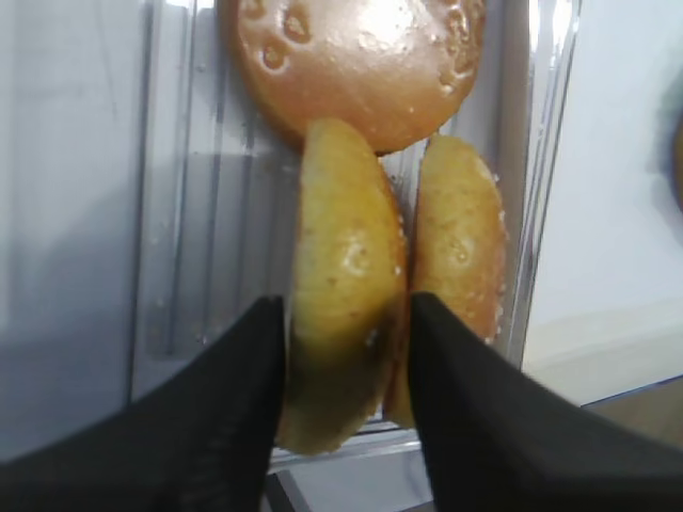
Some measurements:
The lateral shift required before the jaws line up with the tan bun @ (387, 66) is 1.4cm right.
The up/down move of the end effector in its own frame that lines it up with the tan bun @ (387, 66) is 5.8cm up.
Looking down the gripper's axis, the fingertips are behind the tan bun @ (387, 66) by 7.7cm.
